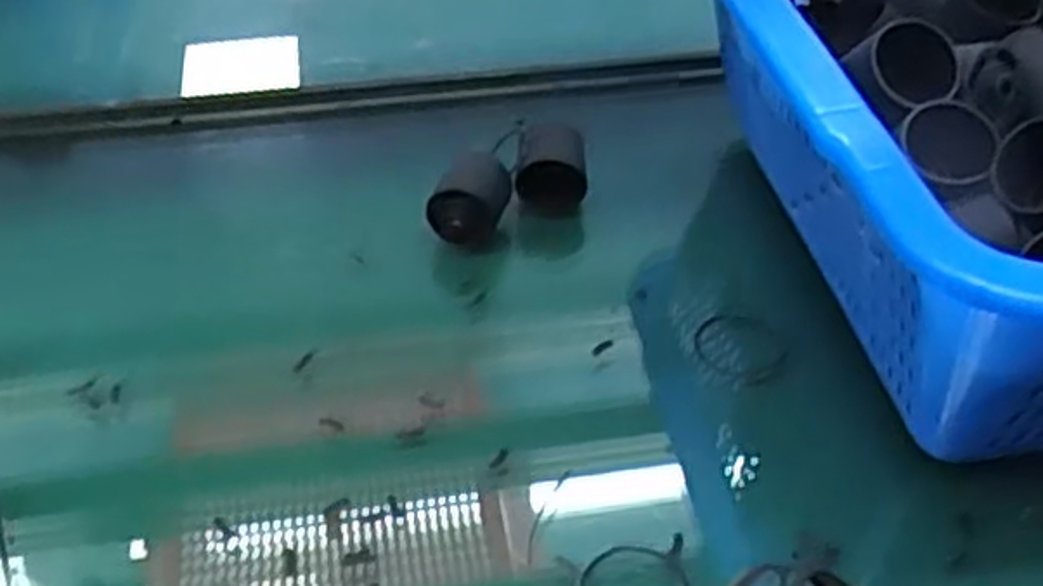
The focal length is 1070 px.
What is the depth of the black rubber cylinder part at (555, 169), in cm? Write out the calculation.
Opposite edges: (551, 122), (551, 217)
Real span ~ 4.2 cm
Span in pixels = 217 - 122 = 95 px
Depth = focal length * real span / span in pixels = 1070 * 4.2 / 95 = 47.3 cm
